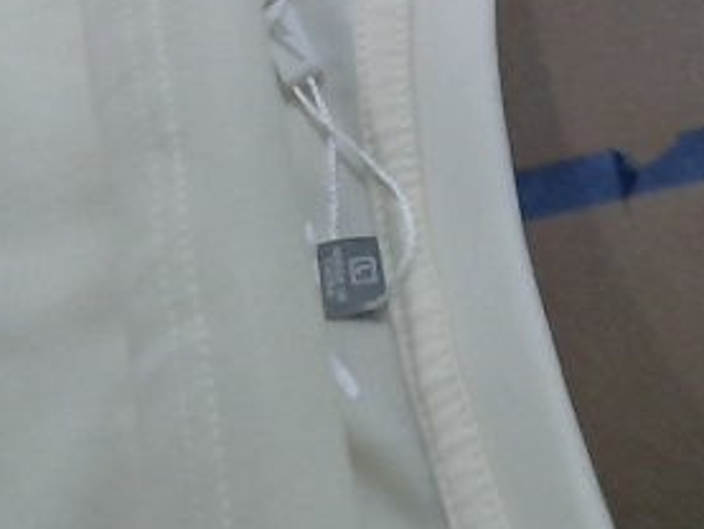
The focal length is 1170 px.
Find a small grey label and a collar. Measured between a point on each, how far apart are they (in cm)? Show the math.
Small grey label: pixel (346, 281), depth ≈ 20.5 cm
Collar: pixel (446, 357), depth ≈ 19.4 cm
Gap in the image plane ≈ 2.2 cm
Depth gap = 20.5 - 19.4 = 1.1 cm
Straight-line distance = sqrt(gap in the image plane^2 + depth gap^2) = sqrt(2.2^2 + 1.1^2) = 2.5 cm
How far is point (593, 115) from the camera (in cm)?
21.8
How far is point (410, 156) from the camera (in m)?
0.210
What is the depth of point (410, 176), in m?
0.209
